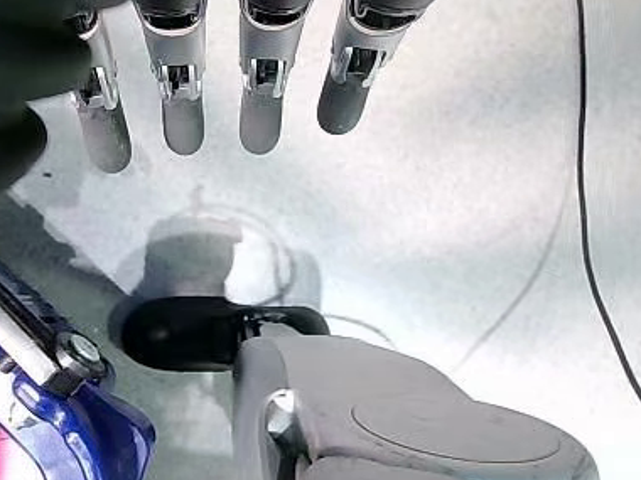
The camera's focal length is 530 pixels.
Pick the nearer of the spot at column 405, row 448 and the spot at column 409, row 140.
the spot at column 405, row 448
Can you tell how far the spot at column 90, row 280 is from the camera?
508 millimetres
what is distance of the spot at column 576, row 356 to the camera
612 millimetres
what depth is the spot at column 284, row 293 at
551 millimetres
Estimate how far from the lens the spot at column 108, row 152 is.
161 millimetres
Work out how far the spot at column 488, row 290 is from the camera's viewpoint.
590 millimetres
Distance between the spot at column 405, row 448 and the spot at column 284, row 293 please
385 millimetres
